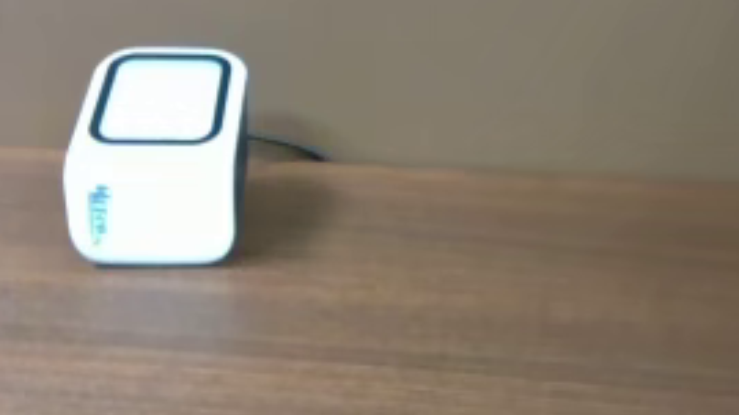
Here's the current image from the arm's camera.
### I'd like to know the width of the white scanner. (in cm) No need to be exact.
About 9 centimeters, judging by the image.

### Find the distance between the white scanner and the camera. (in cm) No need to be exact.
I'd say 48 centimeters.

